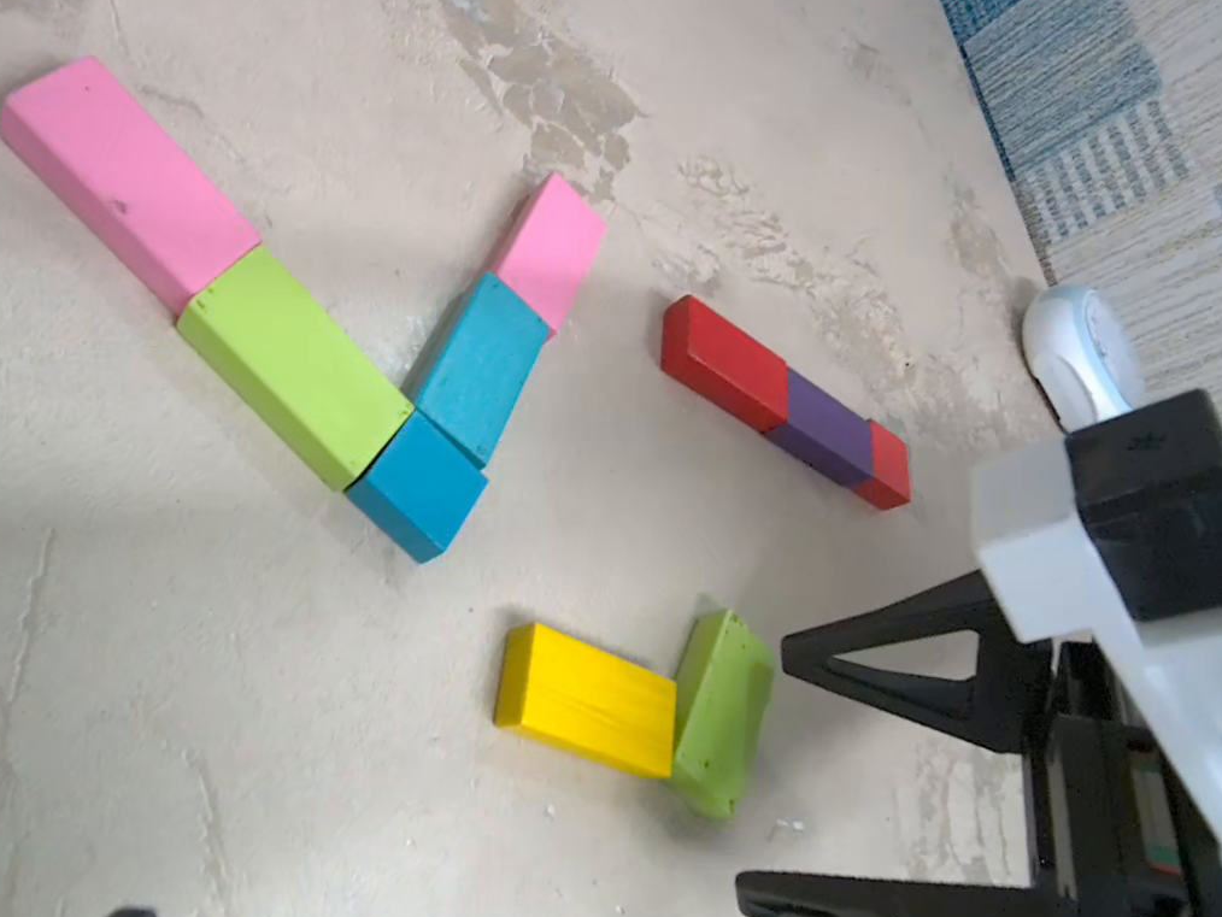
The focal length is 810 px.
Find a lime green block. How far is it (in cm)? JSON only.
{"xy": [257, 324], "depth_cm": 21.2}
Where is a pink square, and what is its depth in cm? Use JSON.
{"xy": [72, 123], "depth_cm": 20.0}
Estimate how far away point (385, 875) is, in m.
0.20
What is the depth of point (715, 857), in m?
0.27
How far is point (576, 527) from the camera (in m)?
0.27
